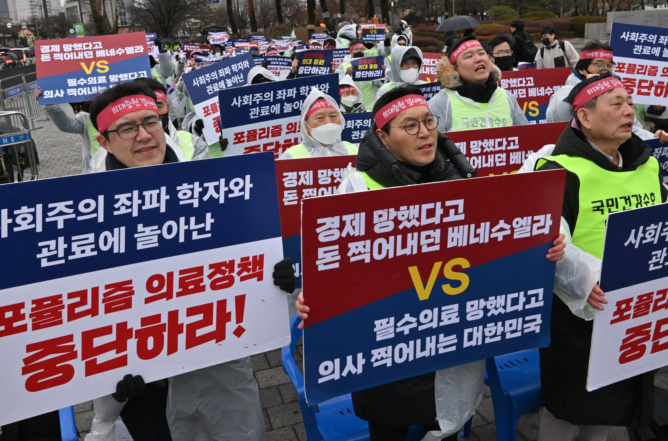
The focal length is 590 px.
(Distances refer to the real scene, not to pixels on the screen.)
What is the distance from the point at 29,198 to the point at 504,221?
5.56ft

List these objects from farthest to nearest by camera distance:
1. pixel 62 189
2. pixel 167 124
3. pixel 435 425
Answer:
pixel 167 124 > pixel 435 425 > pixel 62 189

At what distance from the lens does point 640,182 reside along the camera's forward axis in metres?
2.63

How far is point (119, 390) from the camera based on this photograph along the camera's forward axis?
2.16 meters

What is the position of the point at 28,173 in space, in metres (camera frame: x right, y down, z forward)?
(-5.56, -0.85, 10.91)

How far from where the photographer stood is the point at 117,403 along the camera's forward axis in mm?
2348

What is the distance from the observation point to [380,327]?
223 cm

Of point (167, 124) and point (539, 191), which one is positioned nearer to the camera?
point (539, 191)

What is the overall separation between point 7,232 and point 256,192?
2.79ft

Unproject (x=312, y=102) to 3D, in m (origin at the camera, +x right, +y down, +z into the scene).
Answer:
(-0.15, -0.84, 4.21)

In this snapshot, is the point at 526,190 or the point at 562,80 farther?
the point at 562,80

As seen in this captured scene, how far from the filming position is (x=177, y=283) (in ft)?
7.27

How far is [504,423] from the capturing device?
2821 millimetres

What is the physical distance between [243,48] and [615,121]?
16.3 m

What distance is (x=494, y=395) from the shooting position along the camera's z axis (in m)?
2.84

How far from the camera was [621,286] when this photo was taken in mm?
2318

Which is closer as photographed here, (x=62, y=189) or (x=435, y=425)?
(x=62, y=189)

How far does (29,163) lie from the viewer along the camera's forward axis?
9324 millimetres

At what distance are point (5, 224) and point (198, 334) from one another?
762 millimetres

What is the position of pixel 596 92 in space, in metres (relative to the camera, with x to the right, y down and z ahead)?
(1.22, -0.59, 2.71)

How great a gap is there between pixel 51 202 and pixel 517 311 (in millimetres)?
1795

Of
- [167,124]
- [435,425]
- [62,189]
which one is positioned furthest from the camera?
[167,124]

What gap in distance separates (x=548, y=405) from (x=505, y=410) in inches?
8.3
